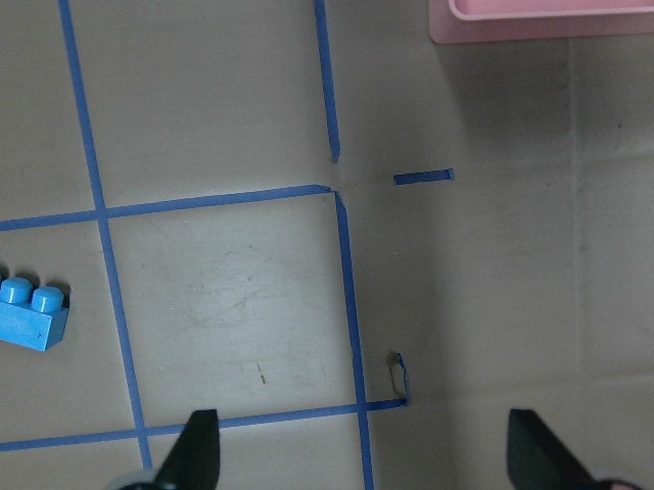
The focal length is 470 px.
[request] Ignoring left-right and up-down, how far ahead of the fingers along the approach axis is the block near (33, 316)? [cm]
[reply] Approx. 29.6 centimeters.
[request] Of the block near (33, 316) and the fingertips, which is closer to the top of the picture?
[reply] The block near (33, 316).
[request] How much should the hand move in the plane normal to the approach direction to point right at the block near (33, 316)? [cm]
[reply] Left by 30.5 centimeters; down by 4.5 centimeters.
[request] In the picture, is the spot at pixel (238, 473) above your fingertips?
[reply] No.
